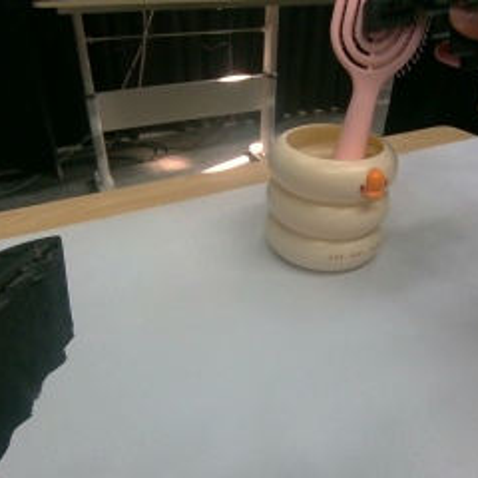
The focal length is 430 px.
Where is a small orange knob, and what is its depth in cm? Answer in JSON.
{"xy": [373, 186], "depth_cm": 30.7}
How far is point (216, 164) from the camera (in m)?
2.029
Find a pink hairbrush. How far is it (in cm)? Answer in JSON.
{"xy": [373, 54], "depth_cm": 32.8}
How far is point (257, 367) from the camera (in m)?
0.278
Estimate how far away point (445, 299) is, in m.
0.334
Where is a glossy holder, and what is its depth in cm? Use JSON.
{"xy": [327, 194], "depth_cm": 31.5}
